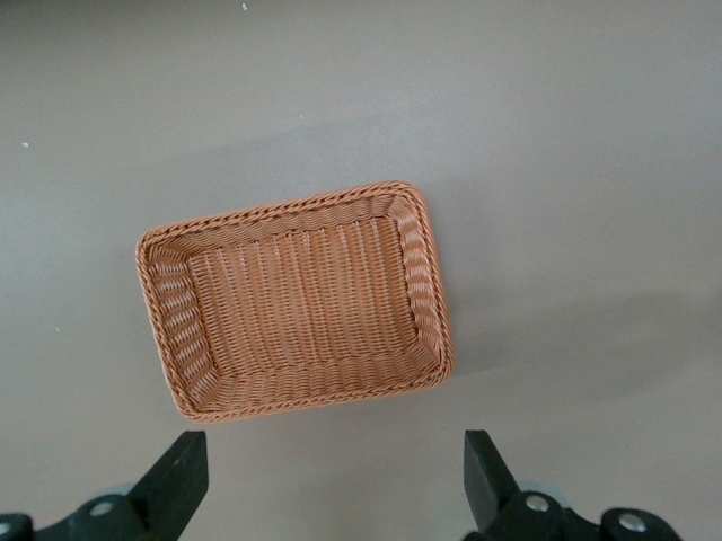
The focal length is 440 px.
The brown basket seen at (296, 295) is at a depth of 568 millimeters.
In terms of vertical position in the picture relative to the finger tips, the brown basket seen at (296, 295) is further up.
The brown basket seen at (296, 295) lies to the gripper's left.
